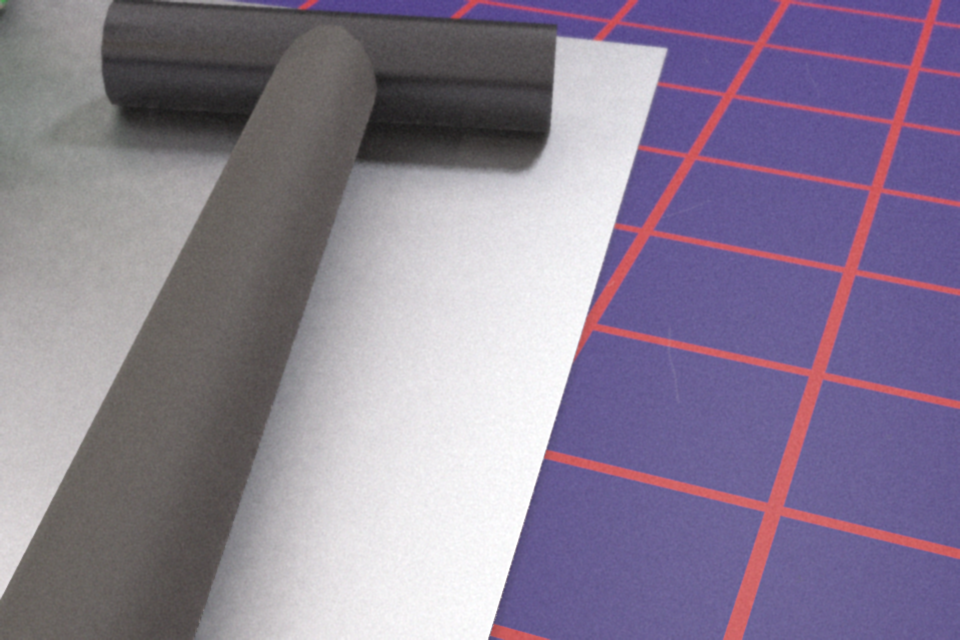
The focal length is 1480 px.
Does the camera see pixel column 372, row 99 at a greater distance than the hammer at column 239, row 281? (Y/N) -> Y
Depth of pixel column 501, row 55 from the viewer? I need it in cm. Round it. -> Roughly 36 centimetres.
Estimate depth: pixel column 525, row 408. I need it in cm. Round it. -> Close to 26 centimetres.
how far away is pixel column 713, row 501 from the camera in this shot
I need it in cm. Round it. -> It's about 24 centimetres away.
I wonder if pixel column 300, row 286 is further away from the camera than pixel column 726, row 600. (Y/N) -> Y
